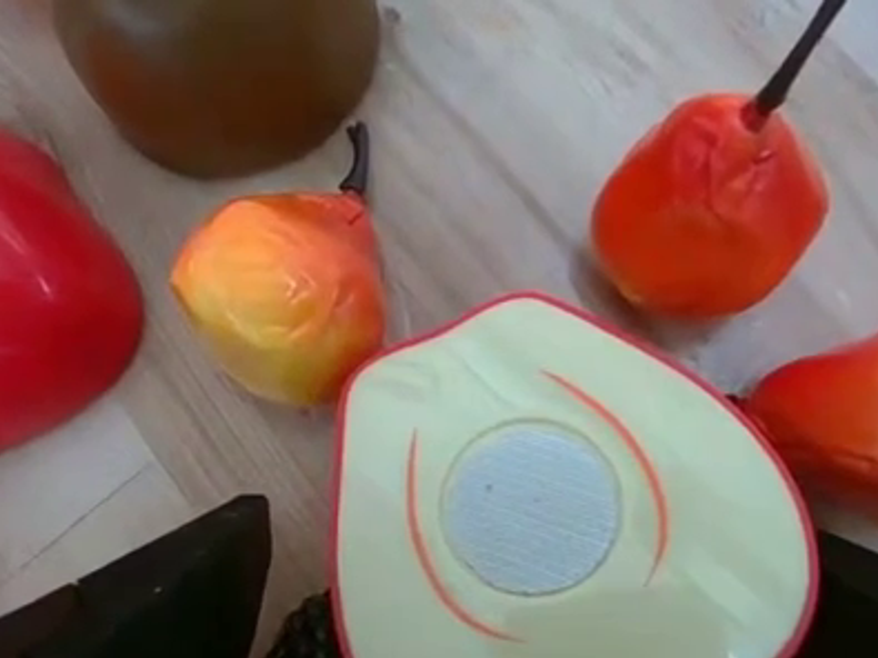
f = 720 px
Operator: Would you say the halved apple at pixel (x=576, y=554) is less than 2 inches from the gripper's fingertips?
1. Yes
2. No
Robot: 1. Yes
